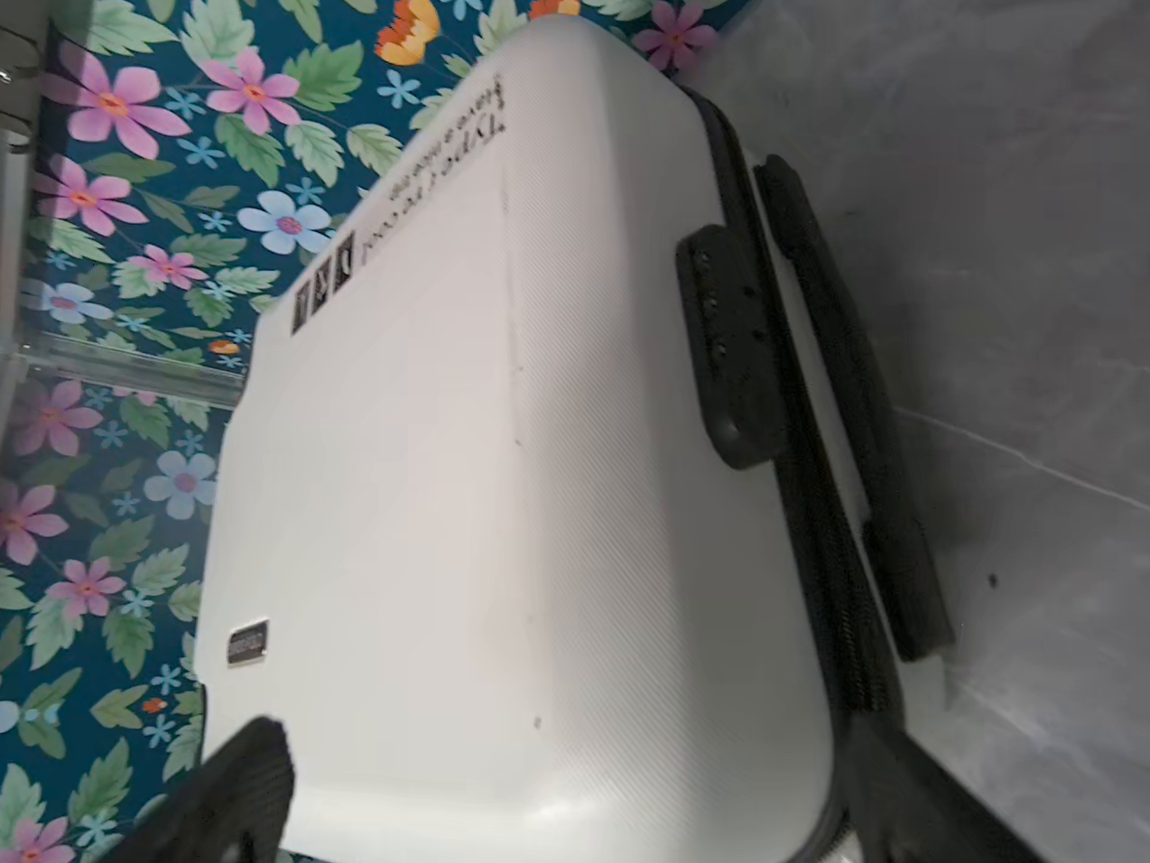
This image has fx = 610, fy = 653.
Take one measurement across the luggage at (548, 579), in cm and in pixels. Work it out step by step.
Actual size ≈ 30.2 cm
Edge pixels: (331, 860), (817, 234)
Size in pixels = sqrt((817 - 331)^2 + (860 - 234)^2) = 793 px
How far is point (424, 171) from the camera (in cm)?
27.6
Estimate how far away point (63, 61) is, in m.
0.449
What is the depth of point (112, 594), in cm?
72.9
